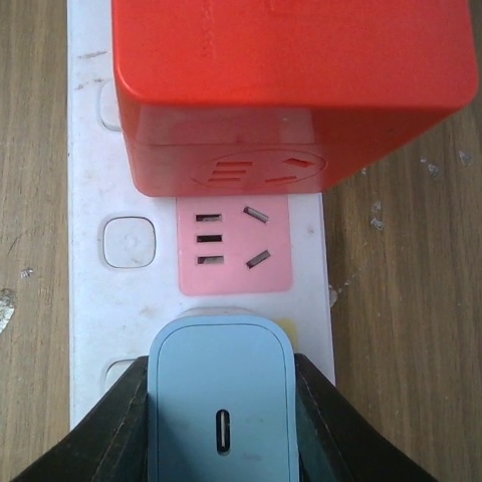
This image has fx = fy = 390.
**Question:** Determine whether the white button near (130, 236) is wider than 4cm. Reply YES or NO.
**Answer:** NO

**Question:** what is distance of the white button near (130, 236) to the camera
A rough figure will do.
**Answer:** 0.12m

